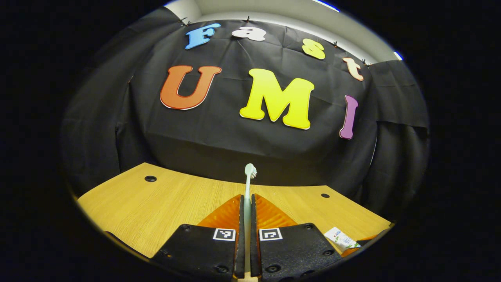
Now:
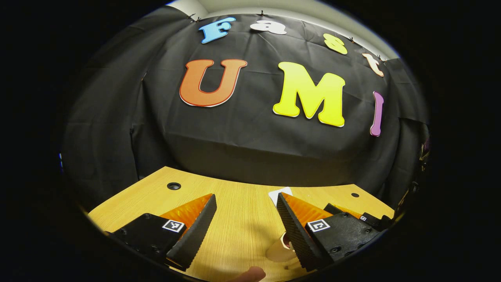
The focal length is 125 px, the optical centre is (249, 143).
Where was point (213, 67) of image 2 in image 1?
[191, 73]
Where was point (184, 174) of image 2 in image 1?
[160, 169]
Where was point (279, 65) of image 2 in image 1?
[250, 71]
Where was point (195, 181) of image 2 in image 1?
[169, 176]
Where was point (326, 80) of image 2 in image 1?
[294, 85]
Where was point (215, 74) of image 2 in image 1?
[192, 80]
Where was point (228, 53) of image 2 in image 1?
[206, 60]
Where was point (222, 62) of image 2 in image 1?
[199, 68]
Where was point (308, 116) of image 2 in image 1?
[273, 119]
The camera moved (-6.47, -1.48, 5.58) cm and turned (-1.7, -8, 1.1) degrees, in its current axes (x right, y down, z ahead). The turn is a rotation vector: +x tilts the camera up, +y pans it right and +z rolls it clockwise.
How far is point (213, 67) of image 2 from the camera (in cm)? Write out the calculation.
Match in image 1: (191, 73)
Lens distortion: too large to triangulate
Estimated depth ≈ 46.2 cm
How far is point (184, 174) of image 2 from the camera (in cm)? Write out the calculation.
Match in image 1: (160, 169)
Lens distortion: too large to triangulate
Estimated depth ≈ 46.4 cm
